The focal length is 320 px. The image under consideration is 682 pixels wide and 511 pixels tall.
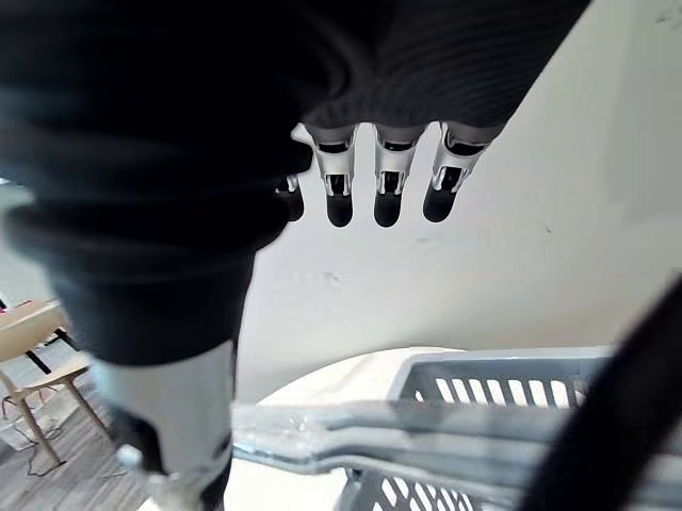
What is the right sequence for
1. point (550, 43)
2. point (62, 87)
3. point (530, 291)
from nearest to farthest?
point (62, 87) < point (550, 43) < point (530, 291)

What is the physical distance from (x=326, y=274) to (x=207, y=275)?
1.776ft

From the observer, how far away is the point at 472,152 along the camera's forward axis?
0.143 meters

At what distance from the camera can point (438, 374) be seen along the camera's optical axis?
335 mm

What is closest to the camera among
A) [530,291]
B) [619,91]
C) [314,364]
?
[619,91]

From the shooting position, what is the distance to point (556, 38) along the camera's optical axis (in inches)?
2.56

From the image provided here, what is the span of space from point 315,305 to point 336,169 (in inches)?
19.18

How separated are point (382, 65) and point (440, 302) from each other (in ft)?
1.799

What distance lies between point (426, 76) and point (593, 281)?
0.572 metres

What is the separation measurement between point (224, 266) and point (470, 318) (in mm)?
580

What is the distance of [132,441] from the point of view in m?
0.074

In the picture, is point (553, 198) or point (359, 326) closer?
point (553, 198)

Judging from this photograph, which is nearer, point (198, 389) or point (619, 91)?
point (198, 389)

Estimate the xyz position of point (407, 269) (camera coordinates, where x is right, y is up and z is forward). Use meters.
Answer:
(0.131, -0.003, 0.560)

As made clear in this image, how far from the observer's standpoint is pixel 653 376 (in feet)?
0.400

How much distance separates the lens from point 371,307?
60.8cm

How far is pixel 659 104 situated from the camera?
0.388 meters

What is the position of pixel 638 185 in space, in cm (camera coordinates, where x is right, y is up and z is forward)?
(41.2, 11.1, 42.7)

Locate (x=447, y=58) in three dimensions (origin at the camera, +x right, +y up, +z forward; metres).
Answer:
(0.023, 0.042, 0.064)

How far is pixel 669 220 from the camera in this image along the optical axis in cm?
43.4

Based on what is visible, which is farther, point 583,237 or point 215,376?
point 583,237

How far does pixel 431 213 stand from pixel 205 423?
0.161 m

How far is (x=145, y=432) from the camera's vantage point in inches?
2.82
